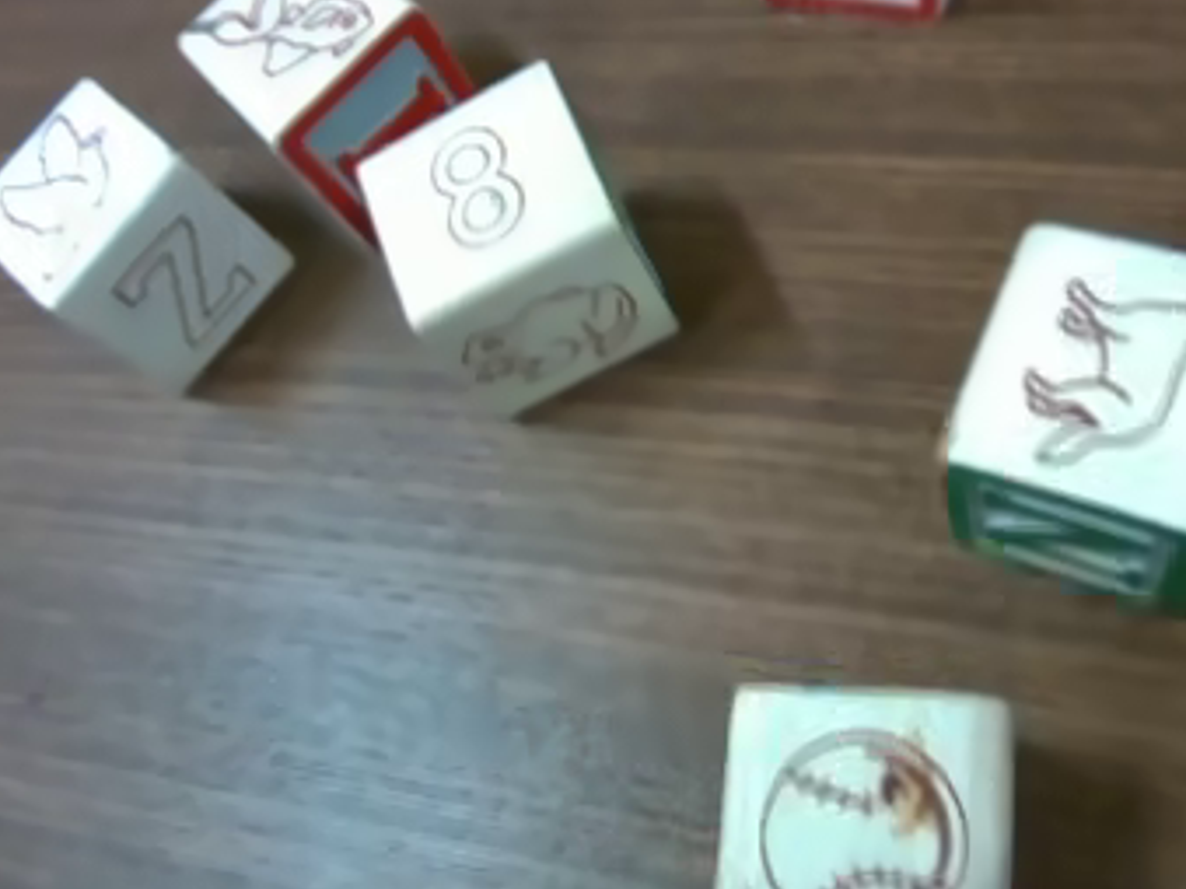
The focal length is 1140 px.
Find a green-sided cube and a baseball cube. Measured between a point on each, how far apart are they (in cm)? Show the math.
Green-sided cube: at (1114, 397), depth ≈ 12.0 cm
Baseball cube: at (869, 848), depth ≈ 11.4 cm
Difference in the image plane ≈ 5.4 cm
Depth difference = 12.0 - 11.4 = 0.6 cm
Distance = √(difference in the image plane² + depth difference²) = √(5.4² + 0.6²) = 5.4 cm
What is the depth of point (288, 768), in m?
0.168
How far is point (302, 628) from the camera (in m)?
0.174
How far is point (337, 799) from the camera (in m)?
0.164
